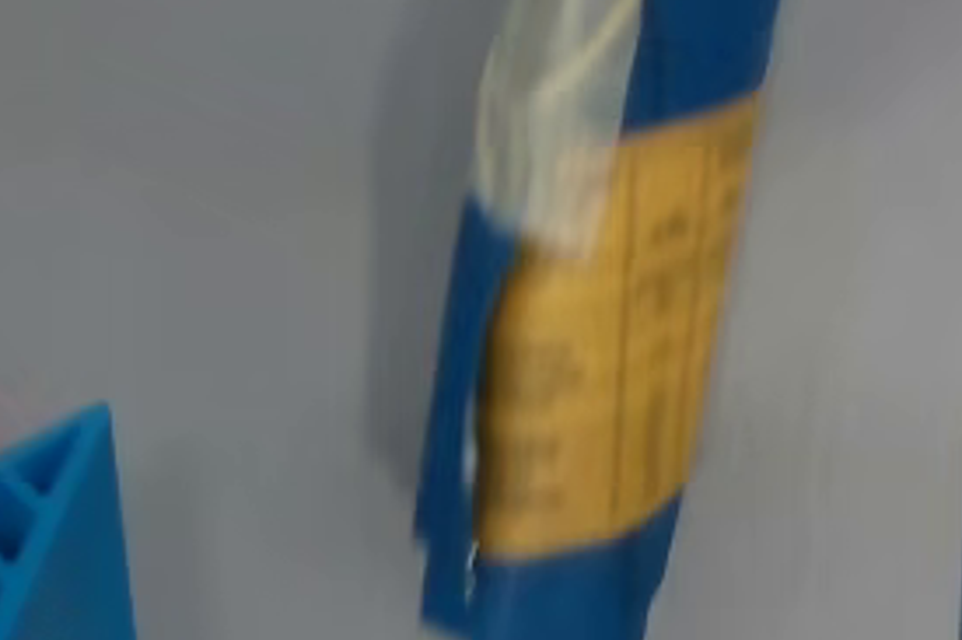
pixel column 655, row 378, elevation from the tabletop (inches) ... 1
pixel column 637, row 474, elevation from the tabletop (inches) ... 1
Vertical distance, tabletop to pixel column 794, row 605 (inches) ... 0
